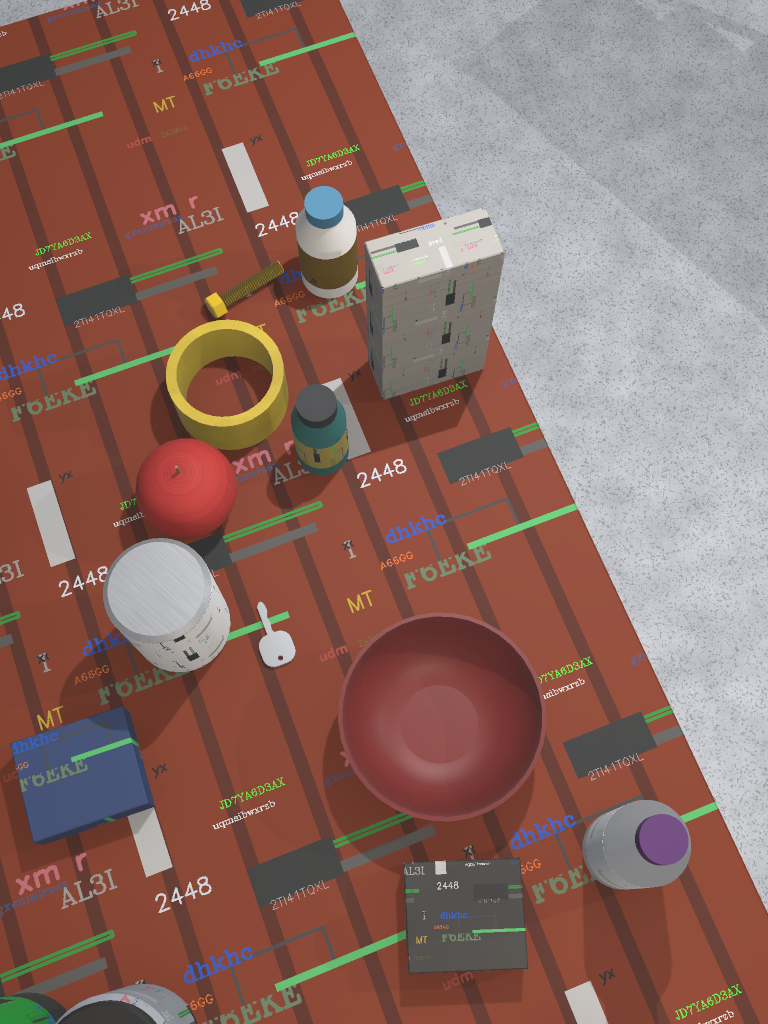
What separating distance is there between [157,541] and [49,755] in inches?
7.03

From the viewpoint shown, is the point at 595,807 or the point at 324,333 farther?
the point at 324,333

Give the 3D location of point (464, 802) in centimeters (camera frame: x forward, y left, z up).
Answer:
(82.2, -5.7, -20.7)

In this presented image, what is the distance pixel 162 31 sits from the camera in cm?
107.1

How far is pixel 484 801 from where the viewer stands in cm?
81.4

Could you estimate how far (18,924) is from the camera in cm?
81.9

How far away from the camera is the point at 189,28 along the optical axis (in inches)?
42.23

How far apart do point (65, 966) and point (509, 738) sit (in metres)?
0.352

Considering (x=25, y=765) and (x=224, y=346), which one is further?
(x=224, y=346)

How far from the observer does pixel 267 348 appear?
0.912 meters

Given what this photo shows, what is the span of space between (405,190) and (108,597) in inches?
18.13

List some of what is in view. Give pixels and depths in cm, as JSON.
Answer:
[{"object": "can", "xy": [167, 604], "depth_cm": 78.1}, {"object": "bolt", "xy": [242, 289], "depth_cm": 96.8}]

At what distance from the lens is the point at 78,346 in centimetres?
96.6

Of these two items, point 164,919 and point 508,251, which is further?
point 508,251

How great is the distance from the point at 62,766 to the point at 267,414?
303 millimetres

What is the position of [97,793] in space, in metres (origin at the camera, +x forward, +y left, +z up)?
(0.820, 0.203, -0.200)

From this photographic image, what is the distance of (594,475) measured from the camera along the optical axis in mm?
1614

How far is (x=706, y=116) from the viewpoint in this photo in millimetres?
1808
